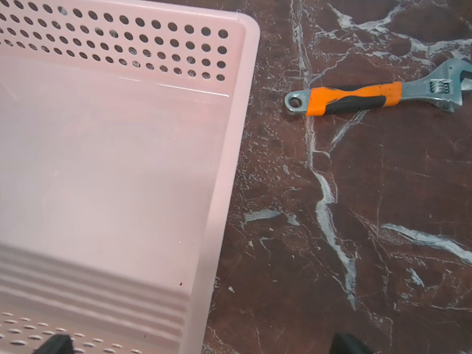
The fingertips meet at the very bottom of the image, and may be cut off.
How would the gripper need to translate, in its own coordinates, for its tips to touch the wrench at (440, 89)? Round it.
24 centimeters to the right, 5 centimeters up, 23 centimeters forward
The orange-and-black handle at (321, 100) - up or down from the tool axis in the wrist image?
up
For alignment with the basket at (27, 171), what lateral step should the arm take? Round it.
17 centimeters to the left
